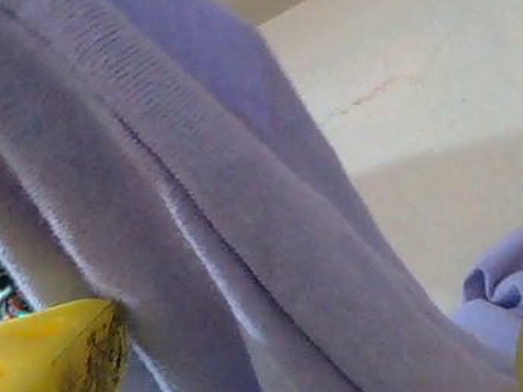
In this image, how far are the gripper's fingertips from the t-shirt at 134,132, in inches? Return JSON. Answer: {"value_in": 1.8}
